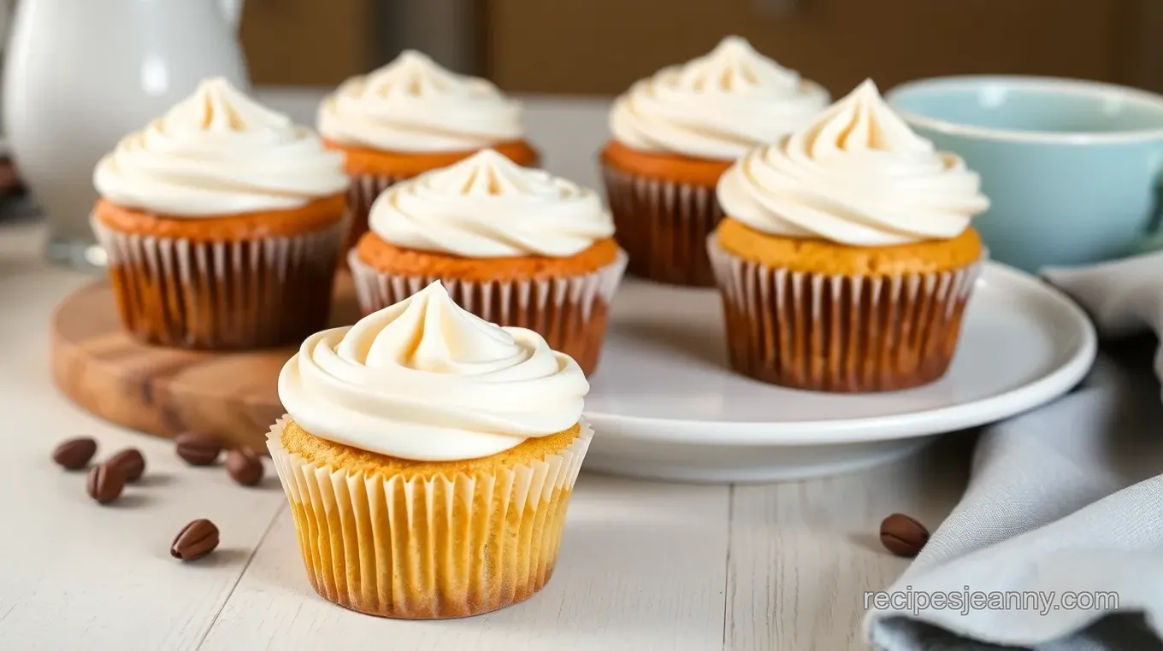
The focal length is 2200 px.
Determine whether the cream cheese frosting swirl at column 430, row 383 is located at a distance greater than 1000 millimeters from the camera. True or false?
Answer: False.
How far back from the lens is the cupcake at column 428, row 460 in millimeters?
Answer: 476
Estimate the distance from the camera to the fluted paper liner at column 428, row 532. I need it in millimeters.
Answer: 483
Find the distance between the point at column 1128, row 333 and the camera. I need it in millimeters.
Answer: 627
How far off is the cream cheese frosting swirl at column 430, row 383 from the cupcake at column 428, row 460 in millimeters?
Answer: 17
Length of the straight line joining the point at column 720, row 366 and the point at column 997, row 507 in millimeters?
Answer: 129
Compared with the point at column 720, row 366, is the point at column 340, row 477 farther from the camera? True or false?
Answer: False.
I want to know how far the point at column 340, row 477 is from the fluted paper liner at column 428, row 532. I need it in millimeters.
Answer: 23
